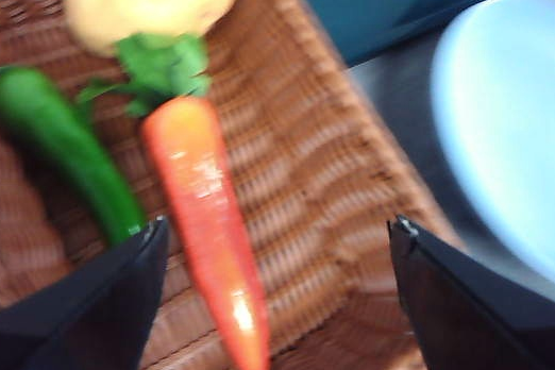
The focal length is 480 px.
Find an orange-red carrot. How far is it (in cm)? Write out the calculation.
Position in the image: (182, 132)
Edge pixels: (185, 250), (246, 230)
Span in the image = √((246 - 185)² + (250 - 230)²) = 64 px
Real span ≈ 3.2 cm
Distance = focal length × real span / span in the image = 480 × 3.2 / 64 = 24.0 cm
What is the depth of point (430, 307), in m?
0.089
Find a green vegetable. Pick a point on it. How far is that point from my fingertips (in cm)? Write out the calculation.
Where the fingertips would meet: at (280, 233), depth ≈ 13.3 cm
Green vegetable: at (31, 108), depth ≈ 23.4 cm
Ahead = object depth - fingertip depth = 23.4 - 13.3 = 10.1 cm
Right of the fingertips ≈ -12.1 cm
Down from the fingertips ≈ -4.0 cm
Distance = √(ahead² + right² + down²) = √(10.1² + (-12.1)² + (-4.0)²) = 16.3 cm
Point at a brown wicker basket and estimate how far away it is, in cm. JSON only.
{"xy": [321, 174], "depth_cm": 27.8}
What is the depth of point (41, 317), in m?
0.068
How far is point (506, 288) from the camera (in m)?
0.075
